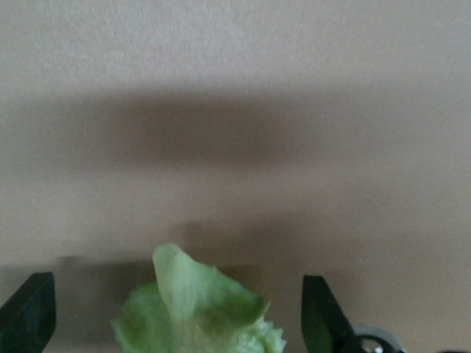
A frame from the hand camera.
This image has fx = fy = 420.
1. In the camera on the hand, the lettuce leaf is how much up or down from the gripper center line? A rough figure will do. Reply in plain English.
3 mm down in the wrist view.
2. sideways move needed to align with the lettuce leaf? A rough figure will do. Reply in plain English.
4 mm right, roughly.
